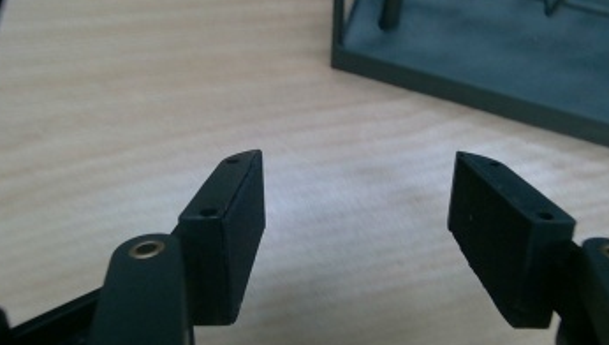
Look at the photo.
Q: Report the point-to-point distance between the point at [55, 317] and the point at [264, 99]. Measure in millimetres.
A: 117 millimetres
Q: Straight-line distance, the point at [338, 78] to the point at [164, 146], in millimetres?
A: 79 millimetres
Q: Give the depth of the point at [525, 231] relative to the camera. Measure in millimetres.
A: 70 millimetres
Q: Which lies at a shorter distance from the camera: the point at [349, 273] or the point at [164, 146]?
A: The point at [349, 273]
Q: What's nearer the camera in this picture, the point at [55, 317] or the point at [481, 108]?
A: The point at [55, 317]
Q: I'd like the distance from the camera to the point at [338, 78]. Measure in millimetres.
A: 169 millimetres
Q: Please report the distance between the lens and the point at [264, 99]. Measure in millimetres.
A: 164 millimetres
